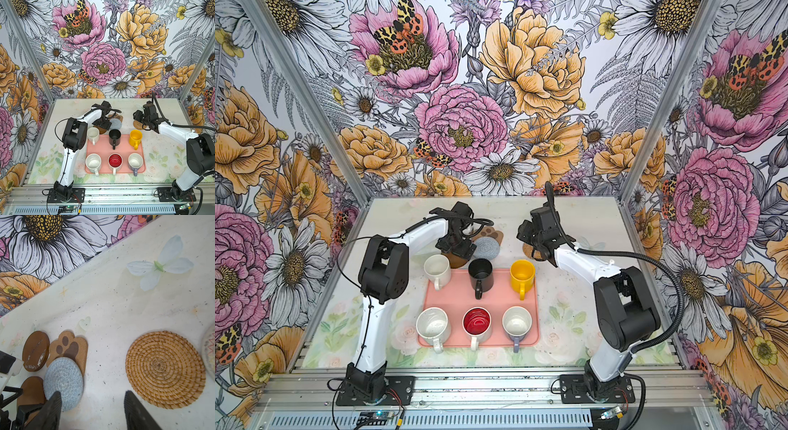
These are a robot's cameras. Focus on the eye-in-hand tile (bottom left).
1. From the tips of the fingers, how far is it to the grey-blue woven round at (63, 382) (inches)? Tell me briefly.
Looks like 7.5 inches.
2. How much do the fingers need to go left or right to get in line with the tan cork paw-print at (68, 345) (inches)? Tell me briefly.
Roughly 2.2 inches left for the tan cork paw-print at (68, 345).
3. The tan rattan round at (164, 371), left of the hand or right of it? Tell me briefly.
Right for the tan rattan round at (164, 371).
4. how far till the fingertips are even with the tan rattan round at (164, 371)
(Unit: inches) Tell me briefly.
3.0 inches more.
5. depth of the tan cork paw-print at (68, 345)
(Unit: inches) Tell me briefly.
Around 11.6 inches.
